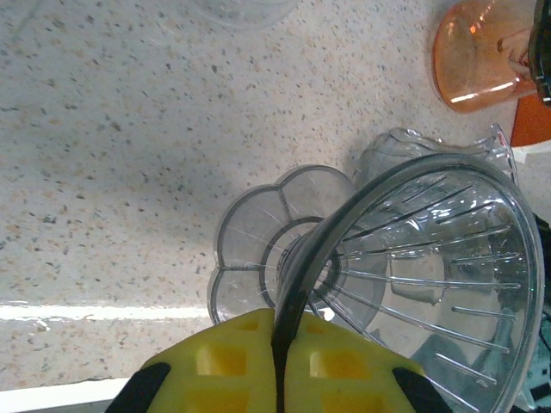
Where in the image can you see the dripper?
(413, 258)

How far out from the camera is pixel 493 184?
0.382ft

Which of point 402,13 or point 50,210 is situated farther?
point 402,13

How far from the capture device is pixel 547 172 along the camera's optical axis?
20.88 inches

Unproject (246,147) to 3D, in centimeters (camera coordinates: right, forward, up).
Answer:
(-1.9, 22.1, 3.8)

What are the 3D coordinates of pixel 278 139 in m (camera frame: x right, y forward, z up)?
(0.002, 0.234, 0.046)

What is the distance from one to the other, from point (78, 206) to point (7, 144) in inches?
1.59

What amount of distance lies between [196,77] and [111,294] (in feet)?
0.437

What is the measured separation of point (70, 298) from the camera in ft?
0.573

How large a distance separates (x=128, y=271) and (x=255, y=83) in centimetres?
13.9

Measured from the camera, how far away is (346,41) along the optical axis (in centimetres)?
25.6

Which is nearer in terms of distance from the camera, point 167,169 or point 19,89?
point 19,89

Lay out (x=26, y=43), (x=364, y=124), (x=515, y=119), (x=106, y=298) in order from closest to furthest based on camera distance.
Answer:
(x=26, y=43), (x=106, y=298), (x=364, y=124), (x=515, y=119)

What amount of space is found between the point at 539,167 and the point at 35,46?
624 mm

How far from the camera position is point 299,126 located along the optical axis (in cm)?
24.2

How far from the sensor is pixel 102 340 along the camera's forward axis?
186 millimetres

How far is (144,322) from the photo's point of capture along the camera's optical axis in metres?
0.199

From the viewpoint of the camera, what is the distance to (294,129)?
0.790 feet
